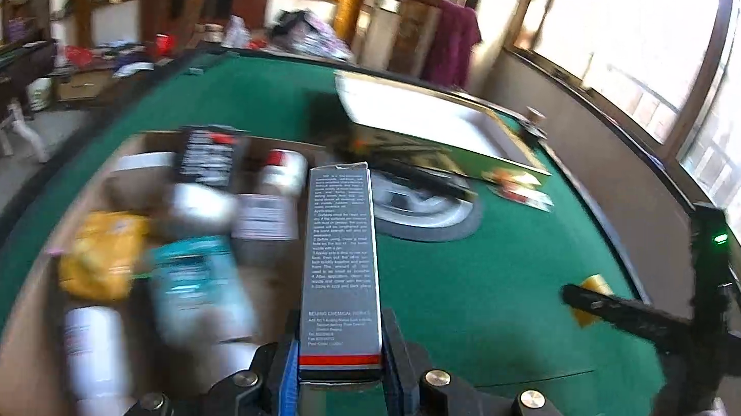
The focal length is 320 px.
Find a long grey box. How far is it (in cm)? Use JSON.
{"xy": [341, 271], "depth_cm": 11.6}
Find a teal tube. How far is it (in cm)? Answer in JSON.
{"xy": [193, 286], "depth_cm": 19.2}
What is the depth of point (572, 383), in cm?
22.1
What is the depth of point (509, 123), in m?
0.680
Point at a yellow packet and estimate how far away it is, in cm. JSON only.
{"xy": [98, 253], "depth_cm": 18.3}
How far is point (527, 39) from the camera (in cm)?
154.6
